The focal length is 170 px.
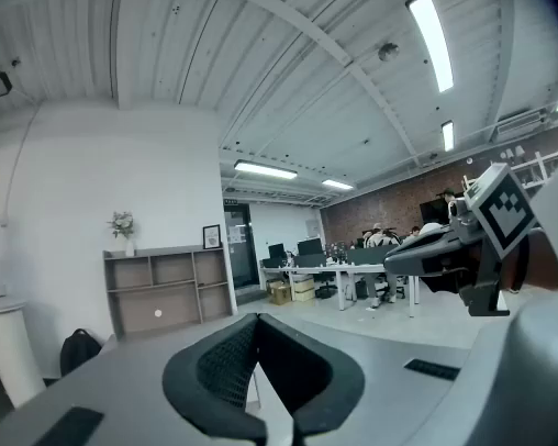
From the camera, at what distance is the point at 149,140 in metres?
0.800

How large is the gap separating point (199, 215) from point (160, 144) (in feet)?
1.737

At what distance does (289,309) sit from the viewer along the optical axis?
2.220 m

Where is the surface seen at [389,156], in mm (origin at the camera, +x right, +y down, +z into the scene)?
(1898, -1152, 2566)

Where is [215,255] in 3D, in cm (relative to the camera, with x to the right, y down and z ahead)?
(-37.1, 19.0, 92.0)

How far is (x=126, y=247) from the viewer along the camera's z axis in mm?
590

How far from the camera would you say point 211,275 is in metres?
0.876

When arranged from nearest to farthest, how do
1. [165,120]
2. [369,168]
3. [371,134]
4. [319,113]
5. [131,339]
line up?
[131,339] < [165,120] < [319,113] < [371,134] < [369,168]

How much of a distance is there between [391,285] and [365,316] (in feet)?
1.800

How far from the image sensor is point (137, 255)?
63.5 cm

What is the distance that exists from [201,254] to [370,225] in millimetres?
3857

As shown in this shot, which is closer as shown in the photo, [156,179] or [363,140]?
[156,179]

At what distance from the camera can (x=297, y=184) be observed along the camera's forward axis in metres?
3.195

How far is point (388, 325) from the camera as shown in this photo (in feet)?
4.146

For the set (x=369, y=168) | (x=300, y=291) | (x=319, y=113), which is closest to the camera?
(x=319, y=113)

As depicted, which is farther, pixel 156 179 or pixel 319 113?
pixel 319 113

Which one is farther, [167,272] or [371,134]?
[371,134]

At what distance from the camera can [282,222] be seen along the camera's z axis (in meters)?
3.939

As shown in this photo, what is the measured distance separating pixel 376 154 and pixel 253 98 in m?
2.163

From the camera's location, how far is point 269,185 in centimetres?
274.6

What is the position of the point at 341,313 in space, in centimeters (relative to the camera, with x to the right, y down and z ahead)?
(76.1, 105.8, 177.9)

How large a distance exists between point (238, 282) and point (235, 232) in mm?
989

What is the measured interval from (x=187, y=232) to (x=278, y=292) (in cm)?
199.8
